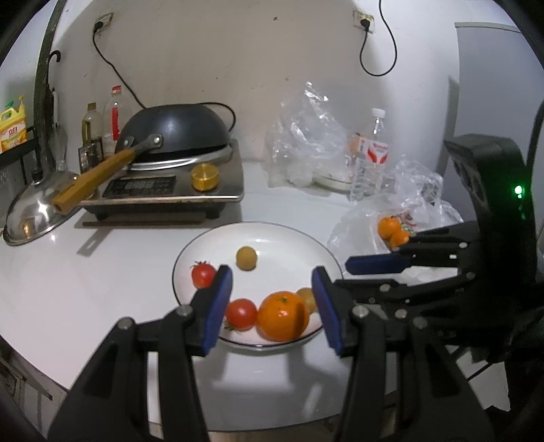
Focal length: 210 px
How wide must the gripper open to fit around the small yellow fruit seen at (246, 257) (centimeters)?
2.4cm.
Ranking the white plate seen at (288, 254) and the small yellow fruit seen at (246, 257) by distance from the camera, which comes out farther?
The white plate.
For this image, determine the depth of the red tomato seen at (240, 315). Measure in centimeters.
15.9cm.
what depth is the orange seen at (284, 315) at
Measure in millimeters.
145mm.
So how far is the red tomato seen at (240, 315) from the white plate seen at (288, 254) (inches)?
4.7in.
